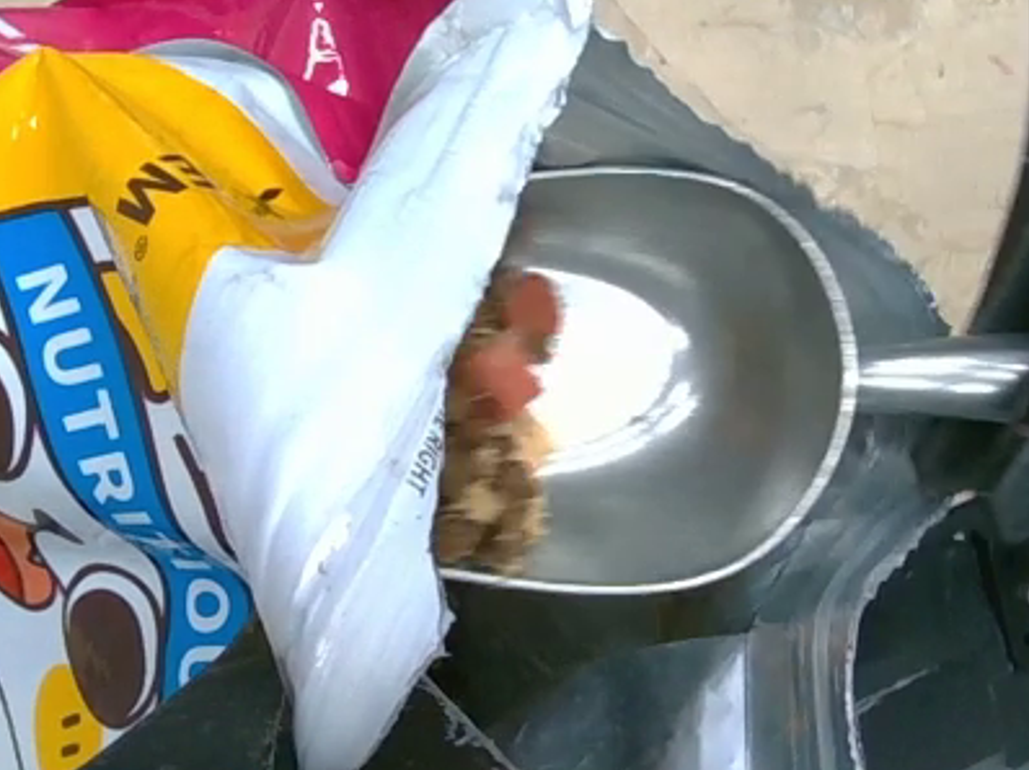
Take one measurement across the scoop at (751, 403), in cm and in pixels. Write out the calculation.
Physical size ≈ 6.9 cm
Edge pixels: (718, 581), (788, 215)
Size in the image = √((788 - 718)² + (581 - 215)²) = 373 px
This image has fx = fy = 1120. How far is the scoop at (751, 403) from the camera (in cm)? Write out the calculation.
Distance from the camera = focal length × physical size / size in the image = 1120 × 6.9 / 373 = 20.7 cm
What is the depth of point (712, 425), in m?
0.218
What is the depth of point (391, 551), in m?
0.097
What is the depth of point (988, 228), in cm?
51.4
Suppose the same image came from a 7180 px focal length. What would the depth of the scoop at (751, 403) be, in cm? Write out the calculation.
Distance from the camera = focal length × physical size / size in the image = 7180 × 6.9 / 373 = 132.8 cm
